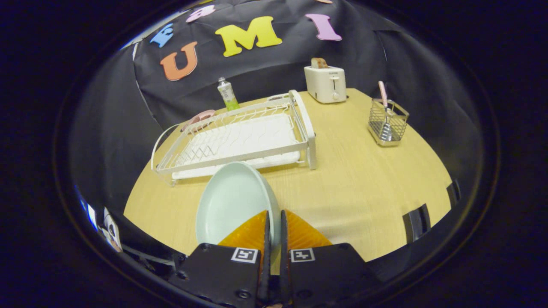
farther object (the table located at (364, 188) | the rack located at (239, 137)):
The rack.
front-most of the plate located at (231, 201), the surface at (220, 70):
The plate located at (231, 201).
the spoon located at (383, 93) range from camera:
0.242m.
